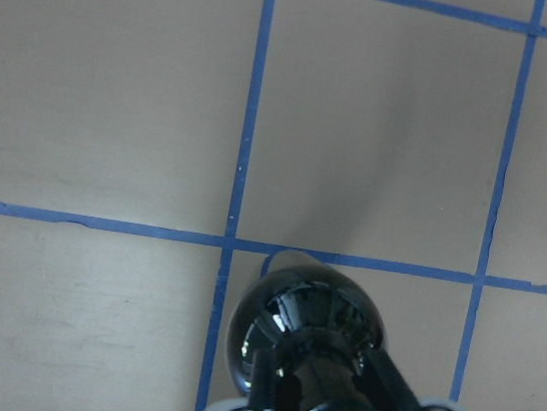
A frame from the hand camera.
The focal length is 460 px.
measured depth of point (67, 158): 15.6 inches.
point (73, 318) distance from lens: 16.1 inches.
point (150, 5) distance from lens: 15.4 inches.
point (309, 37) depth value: 16.0 inches.
